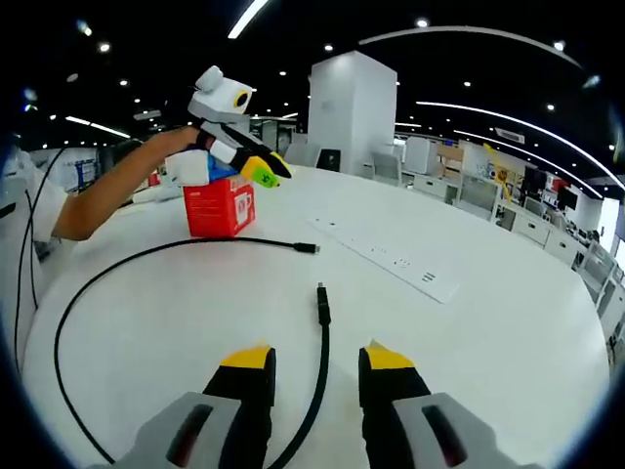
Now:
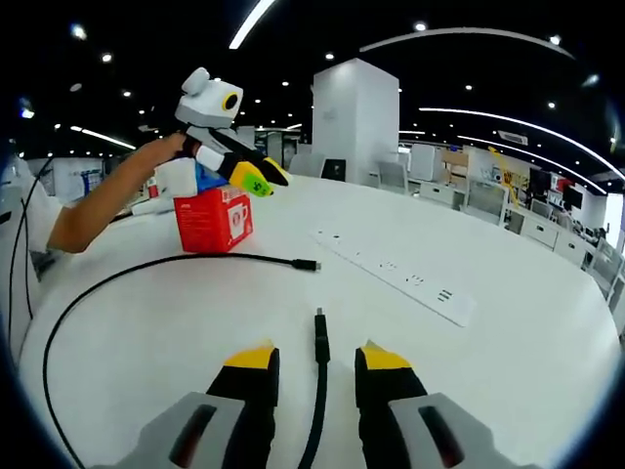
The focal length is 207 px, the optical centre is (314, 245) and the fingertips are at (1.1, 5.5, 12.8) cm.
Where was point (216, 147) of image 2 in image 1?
[229, 141]
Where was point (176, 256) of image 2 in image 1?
[182, 241]
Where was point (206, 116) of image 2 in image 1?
[219, 113]
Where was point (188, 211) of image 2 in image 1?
[198, 199]
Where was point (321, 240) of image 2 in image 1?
[319, 227]
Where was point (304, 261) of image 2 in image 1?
[304, 244]
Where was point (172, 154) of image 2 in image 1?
[184, 146]
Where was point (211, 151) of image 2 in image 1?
[224, 146]
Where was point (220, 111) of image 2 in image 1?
[232, 109]
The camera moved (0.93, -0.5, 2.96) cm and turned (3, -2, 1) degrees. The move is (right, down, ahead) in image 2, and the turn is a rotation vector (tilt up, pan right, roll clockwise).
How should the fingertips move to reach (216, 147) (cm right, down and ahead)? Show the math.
Match in image 1: (229, 141)
Lens distortion: noticeable, but triangulation still works here
With the camera's turn undone = (229, 141) rotated by (-3, 2, -1) degrees = (238, 157)
Parallax in x = 238 - 216 = 22 px
Pixels from centre = 238 - 314 = -76 px
Depth = (focal length * move right - pixels from centre * move ahead) / parallax = (207 * 0.93 - (-76) * 2.96) / 22 = (192.51 - (-224.96)) / 22 = 417.47 / 22 = 19.0 cm
Right of the camera ~ -10.8 cm
Down from the camera ~ -10.8 cm
From the fingertips = (right, down, depth) - fingertips = (-10.8, -10.8, 19.0) - (1.1, 5.5, 12.8) = (-11.9, -16.3, 6.2) cm
Between the fingers? no
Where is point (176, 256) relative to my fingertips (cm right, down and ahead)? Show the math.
Match in image 1: (182, 241)
Lens distortion: too large to triangulate
Estimated depth ~ 25.4 cm
Right of the camera ~ -20.2 cm
Down from the camera ~ 1.6 cm
From the fingertips = (right, down, depth) - fingertips = (-20.2, 1.6, 25.4) - (1.1, 5.5, 12.8) = (-21.3, -3.9, 12.6) cm
Between the fingers? no
